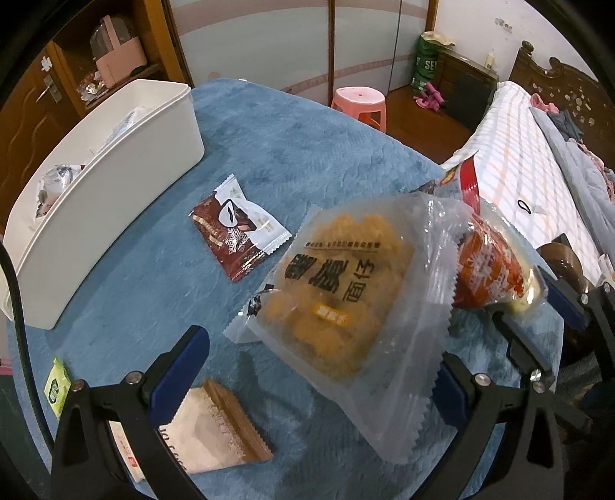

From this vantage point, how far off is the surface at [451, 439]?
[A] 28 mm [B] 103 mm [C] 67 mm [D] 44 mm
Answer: [B] 103 mm
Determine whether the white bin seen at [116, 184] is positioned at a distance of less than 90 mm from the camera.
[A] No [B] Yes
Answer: [A] No
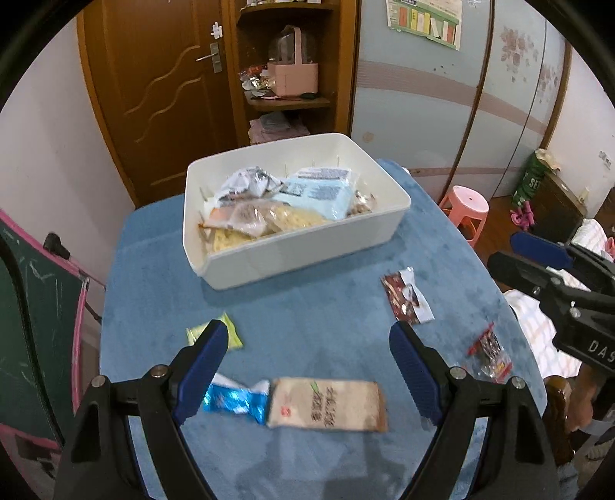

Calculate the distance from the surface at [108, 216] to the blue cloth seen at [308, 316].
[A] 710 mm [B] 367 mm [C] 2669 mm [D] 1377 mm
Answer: [D] 1377 mm
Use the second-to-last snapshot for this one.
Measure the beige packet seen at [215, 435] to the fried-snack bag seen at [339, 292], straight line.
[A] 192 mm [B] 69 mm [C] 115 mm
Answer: [C] 115 mm
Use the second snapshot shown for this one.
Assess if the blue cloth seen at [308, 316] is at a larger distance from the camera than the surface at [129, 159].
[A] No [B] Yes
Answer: [A] No
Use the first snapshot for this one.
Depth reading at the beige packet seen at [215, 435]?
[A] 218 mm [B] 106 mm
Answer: [B] 106 mm
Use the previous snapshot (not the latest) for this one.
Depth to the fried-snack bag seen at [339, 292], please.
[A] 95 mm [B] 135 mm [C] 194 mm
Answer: [A] 95 mm
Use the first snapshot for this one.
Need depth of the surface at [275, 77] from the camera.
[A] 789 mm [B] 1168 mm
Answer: [A] 789 mm
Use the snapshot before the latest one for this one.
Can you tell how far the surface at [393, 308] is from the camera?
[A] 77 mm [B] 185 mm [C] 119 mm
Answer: [A] 77 mm
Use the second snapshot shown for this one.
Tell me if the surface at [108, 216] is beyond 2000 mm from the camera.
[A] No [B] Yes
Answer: [A] No
